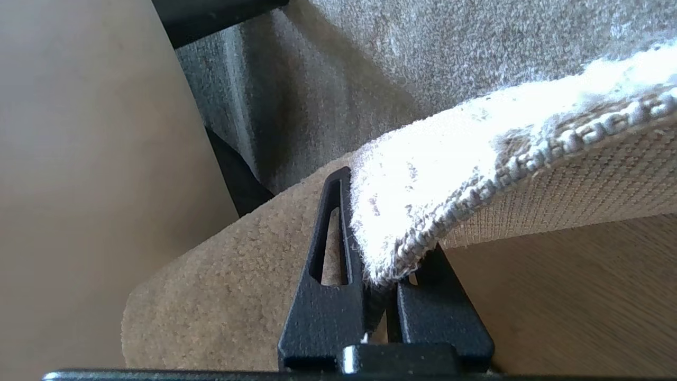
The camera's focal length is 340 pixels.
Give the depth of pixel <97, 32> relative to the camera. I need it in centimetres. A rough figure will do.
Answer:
It's 21 centimetres away.
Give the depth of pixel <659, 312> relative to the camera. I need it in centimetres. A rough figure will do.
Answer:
It's 26 centimetres away.
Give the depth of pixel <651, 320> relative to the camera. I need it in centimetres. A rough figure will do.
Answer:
It's 26 centimetres away.
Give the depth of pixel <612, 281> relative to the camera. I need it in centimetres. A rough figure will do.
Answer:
It's 27 centimetres away.
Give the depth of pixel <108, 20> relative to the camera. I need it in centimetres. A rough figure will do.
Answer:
It's 21 centimetres away.
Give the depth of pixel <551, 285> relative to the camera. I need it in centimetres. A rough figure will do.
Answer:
It's 32 centimetres away.
